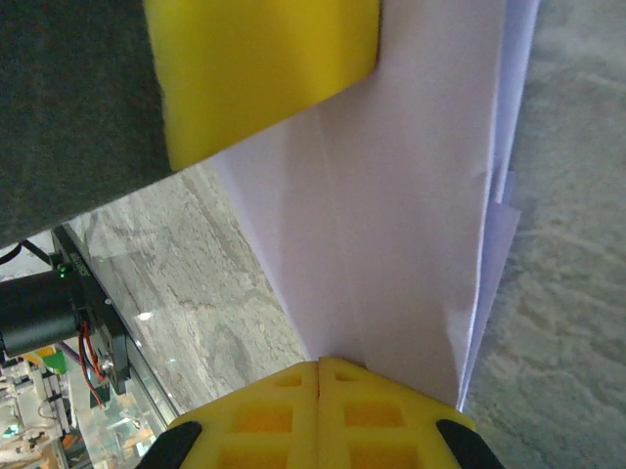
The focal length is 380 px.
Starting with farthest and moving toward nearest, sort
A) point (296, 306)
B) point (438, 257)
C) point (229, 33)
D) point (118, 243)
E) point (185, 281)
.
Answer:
point (118, 243)
point (185, 281)
point (296, 306)
point (438, 257)
point (229, 33)

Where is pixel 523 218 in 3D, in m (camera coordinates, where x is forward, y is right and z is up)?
(0.054, 0.030, 0.002)

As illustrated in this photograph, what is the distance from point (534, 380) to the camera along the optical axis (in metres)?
0.058

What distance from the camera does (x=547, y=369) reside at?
56 mm

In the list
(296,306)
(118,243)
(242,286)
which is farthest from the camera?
(118,243)

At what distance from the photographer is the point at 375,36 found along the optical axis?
0.200 feet

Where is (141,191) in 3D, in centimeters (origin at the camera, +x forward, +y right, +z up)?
(17.8, -8.1, 2.0)

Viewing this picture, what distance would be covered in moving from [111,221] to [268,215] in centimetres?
17.1

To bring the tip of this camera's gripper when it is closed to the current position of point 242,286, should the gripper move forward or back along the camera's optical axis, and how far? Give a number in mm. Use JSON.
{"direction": "forward", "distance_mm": 28}

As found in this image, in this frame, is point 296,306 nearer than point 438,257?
No

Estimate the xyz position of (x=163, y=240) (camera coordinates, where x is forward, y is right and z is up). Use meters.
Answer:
(0.168, -0.066, -0.003)

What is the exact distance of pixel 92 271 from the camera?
31.9 cm

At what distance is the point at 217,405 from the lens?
2.75 inches

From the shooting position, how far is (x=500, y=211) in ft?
0.183

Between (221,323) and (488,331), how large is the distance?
0.101 meters

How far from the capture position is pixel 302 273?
0.094m

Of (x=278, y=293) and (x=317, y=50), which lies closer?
(x=317, y=50)

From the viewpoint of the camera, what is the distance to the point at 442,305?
0.066 meters

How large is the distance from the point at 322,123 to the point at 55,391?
1322mm

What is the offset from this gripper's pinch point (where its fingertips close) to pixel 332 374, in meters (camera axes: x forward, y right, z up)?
(-0.011, 0.003, 0.005)

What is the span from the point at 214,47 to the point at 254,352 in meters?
0.101

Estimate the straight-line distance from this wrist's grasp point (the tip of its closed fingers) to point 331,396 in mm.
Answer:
22

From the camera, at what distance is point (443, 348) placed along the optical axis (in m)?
0.068

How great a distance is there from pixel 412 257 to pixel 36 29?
0.060 m

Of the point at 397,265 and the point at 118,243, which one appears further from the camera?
the point at 118,243

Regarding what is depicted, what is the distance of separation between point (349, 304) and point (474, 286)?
0.098 ft

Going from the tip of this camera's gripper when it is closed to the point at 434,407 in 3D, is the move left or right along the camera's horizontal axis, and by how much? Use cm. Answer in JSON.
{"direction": "right", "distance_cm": 2.0}
